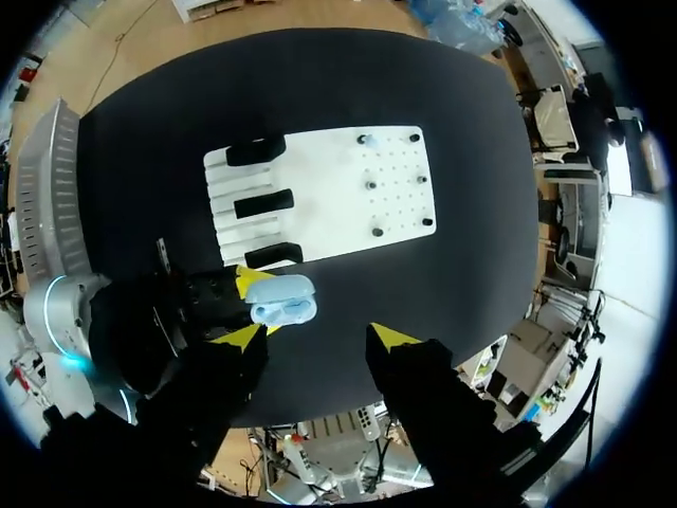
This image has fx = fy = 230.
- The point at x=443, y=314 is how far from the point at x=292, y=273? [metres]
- 0.274m
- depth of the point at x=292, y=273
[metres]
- 0.282m
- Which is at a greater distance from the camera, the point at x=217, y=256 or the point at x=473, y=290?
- the point at x=473, y=290
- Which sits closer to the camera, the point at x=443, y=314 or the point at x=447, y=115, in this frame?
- the point at x=447, y=115
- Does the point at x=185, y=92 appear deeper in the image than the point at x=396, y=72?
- no
